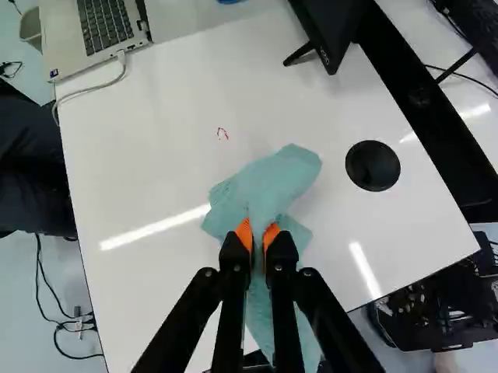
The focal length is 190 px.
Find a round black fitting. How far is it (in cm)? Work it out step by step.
Position in the image: (373, 165)
Edges: (345, 165), (400, 165)
Apparent span = 400 − 345 = 55 px
Physical span ≈ 9.1 cm
Depth = focal length × physical span / apparent span = 190 × 9.1 / 55 = 31.4 cm
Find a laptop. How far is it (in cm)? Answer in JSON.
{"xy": [100, 30], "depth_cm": 36.7}
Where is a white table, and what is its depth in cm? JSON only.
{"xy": [155, 170], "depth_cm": 31.7}
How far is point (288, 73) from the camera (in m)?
0.350
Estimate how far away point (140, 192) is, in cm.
31.0
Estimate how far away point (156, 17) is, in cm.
38.8
